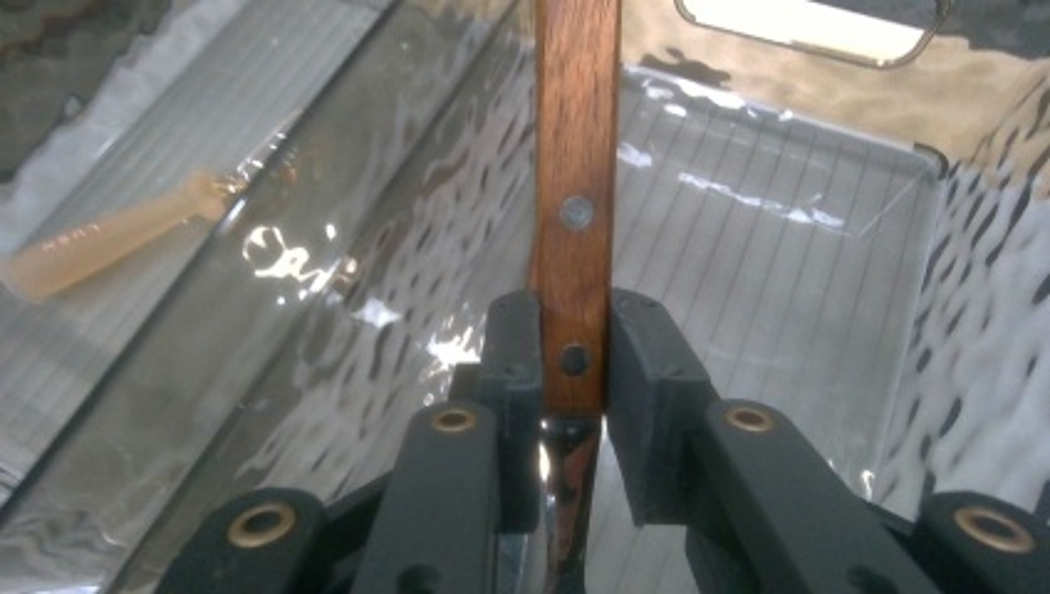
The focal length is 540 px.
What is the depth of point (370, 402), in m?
0.167
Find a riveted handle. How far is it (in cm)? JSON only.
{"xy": [575, 149], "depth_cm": 8.0}
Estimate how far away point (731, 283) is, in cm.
19.6
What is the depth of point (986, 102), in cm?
18.4
